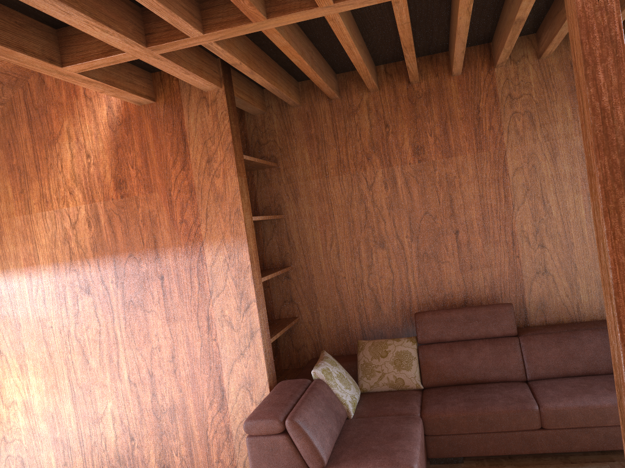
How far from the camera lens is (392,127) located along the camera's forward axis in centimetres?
376

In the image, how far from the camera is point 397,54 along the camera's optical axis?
3.55 metres

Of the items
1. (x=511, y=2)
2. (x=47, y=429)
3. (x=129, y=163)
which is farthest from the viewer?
(x=47, y=429)

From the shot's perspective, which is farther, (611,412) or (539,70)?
(539,70)

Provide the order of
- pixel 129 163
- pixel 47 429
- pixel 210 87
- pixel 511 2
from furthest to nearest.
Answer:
1. pixel 47 429
2. pixel 129 163
3. pixel 210 87
4. pixel 511 2

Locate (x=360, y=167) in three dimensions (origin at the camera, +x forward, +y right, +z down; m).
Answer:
(3.82, 0.28, -0.49)

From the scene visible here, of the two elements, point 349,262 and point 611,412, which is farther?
point 349,262

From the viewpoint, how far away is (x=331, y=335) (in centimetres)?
393

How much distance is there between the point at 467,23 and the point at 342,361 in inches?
89.4

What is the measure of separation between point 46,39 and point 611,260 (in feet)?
8.24

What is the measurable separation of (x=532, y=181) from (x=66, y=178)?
299 cm

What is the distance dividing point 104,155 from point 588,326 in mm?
3183

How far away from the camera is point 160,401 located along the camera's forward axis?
3317mm

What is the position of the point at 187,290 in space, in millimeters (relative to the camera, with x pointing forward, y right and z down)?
(3237, -800, 319)

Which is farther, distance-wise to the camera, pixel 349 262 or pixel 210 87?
pixel 349 262

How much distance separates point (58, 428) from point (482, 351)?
276 cm

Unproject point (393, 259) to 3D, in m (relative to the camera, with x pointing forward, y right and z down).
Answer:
(3.81, 0.51, 0.16)

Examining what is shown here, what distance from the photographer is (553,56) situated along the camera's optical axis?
351 cm

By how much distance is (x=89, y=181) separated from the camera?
3336mm

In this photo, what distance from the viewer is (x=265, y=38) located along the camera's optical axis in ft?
9.51

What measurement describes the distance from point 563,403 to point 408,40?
2074 millimetres

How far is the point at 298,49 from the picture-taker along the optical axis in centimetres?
271

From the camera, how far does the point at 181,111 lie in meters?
3.18
